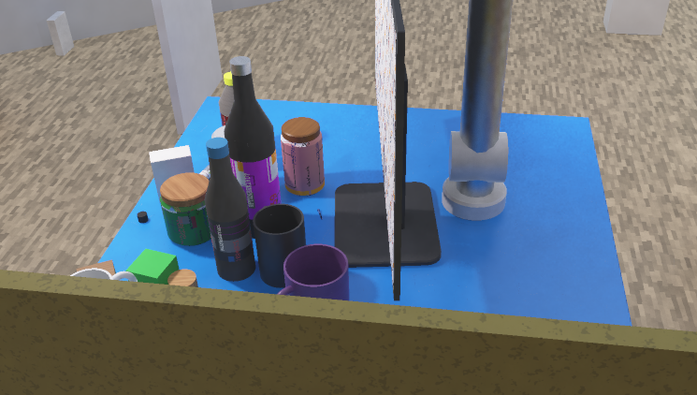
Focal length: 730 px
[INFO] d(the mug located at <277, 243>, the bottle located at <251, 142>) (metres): 0.16
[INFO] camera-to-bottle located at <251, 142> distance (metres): 1.10
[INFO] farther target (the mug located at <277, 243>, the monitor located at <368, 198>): monitor
